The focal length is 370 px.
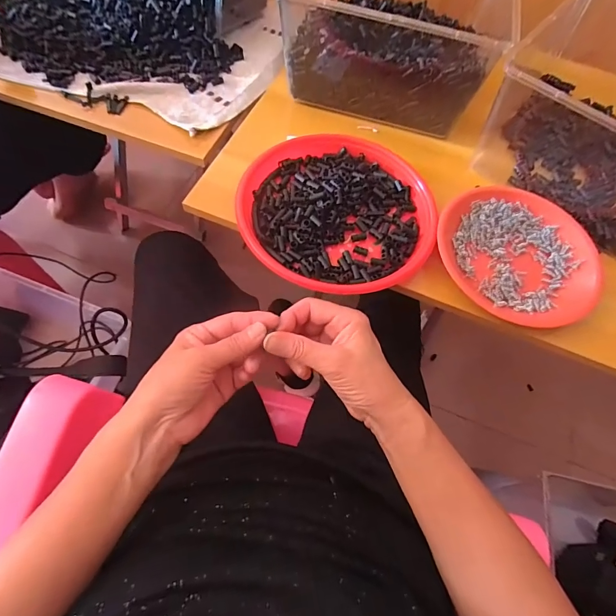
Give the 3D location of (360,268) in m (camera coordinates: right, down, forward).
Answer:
(0.062, -0.047, 0.436)

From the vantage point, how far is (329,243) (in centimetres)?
44.4

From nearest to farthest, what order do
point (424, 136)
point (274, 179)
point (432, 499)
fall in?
point (432, 499) < point (274, 179) < point (424, 136)

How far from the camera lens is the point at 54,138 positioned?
25.42 inches

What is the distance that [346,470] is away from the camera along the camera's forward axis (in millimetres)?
373

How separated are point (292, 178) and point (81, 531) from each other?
416mm

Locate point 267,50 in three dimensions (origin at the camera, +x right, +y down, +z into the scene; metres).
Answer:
(-0.064, -0.413, 0.592)

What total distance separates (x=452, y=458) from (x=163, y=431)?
0.726ft

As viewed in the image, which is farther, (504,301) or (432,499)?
(504,301)

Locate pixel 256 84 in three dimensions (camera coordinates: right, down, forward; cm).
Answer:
(-7.8, -34.0, 56.2)

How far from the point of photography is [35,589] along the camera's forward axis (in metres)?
0.236

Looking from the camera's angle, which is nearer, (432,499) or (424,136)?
(432,499)

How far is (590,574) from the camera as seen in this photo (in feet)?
1.457

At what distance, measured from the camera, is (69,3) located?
572mm

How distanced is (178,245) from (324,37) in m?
0.357

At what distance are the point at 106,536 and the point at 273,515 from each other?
0.119m

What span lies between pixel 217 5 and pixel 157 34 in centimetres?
9.8

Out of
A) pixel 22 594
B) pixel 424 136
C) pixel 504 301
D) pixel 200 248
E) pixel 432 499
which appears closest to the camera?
pixel 22 594

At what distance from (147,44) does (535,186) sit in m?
0.594

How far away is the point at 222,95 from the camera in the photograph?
54.6cm

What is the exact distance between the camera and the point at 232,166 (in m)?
0.503

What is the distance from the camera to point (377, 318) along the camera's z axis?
615 mm

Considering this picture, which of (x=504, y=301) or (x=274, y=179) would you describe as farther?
(x=274, y=179)
